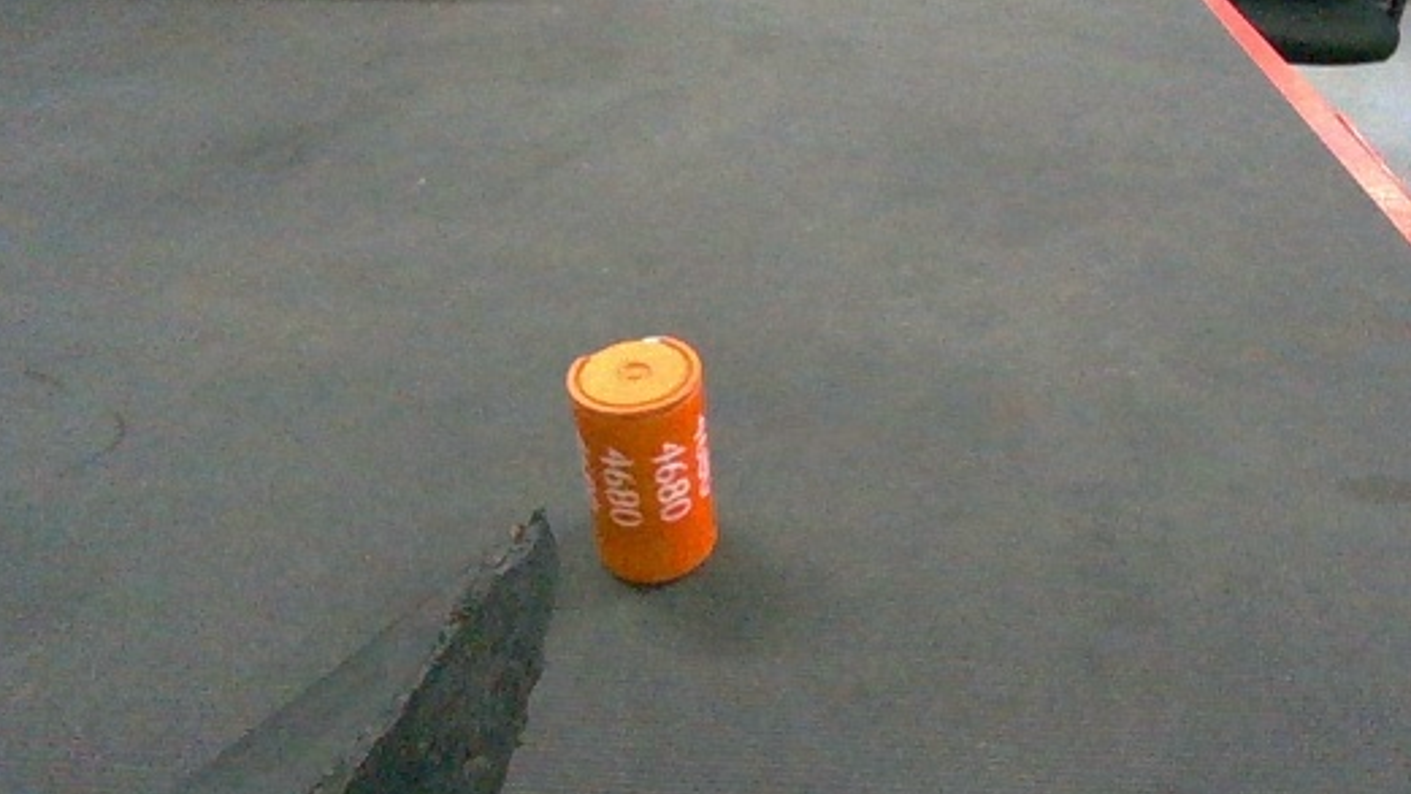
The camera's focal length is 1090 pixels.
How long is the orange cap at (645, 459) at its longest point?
0.089 m
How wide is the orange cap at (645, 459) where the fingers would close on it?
0.042 m
